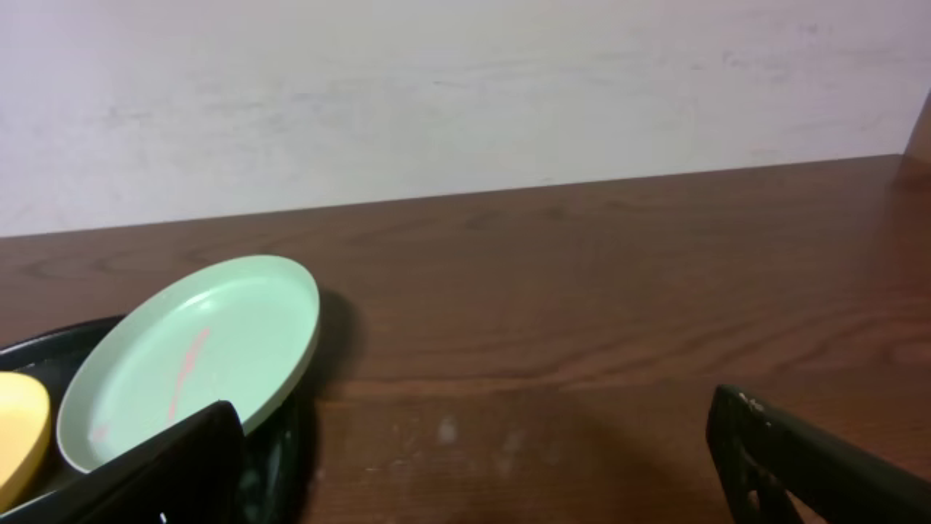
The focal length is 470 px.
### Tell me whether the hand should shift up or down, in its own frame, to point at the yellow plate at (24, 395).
down

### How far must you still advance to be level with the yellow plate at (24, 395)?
7.4 inches

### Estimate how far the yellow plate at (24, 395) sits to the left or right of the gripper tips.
left: 12.3 inches

